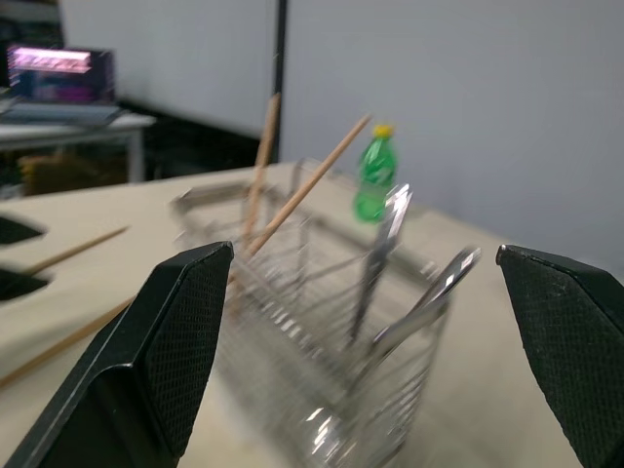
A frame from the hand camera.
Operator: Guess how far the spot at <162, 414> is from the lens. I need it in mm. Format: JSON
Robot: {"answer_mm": 62}
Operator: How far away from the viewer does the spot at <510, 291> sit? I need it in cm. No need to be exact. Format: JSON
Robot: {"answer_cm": 10}
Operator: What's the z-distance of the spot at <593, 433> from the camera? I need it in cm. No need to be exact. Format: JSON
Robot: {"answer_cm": 7}
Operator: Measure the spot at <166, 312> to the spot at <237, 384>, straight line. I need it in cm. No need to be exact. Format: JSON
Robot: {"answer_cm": 27}
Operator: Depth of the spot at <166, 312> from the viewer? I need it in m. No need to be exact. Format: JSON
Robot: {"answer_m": 0.06}
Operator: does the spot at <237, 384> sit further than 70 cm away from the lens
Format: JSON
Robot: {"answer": false}
